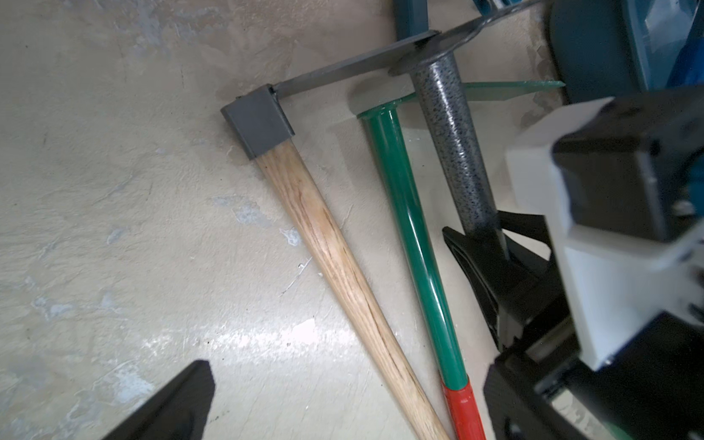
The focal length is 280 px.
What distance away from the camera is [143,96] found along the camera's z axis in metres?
0.16

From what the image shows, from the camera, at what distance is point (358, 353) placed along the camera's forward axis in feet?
0.76

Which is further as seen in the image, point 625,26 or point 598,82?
point 598,82

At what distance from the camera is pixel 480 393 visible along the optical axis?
28.5 cm

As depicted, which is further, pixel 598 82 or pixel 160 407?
pixel 598 82

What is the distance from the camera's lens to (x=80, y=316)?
0.16 m

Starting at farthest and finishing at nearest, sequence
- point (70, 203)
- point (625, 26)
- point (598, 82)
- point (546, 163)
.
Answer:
point (598, 82), point (625, 26), point (70, 203), point (546, 163)

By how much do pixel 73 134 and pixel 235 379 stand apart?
0.17 meters

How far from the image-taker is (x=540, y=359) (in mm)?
126

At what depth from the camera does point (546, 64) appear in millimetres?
278

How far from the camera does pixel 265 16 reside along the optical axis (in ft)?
0.59

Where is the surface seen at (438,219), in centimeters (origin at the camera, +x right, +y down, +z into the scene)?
(7.5, -0.1, 24.5)

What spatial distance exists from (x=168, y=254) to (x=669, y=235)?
22.0 centimetres

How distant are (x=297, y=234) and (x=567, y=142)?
0.16 m

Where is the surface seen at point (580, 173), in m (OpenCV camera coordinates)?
(0.069, -0.013, 0.085)

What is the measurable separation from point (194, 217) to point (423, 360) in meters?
0.21

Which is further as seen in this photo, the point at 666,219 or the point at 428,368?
the point at 428,368

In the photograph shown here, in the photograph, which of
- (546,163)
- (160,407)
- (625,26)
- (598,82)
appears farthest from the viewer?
(598,82)

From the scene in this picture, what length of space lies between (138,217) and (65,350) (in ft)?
0.26

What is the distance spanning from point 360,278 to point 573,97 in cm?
27.7

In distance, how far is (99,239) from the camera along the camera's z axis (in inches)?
6.31

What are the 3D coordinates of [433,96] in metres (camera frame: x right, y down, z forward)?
(0.043, -0.062, 0.150)

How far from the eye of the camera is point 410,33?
7.94 inches
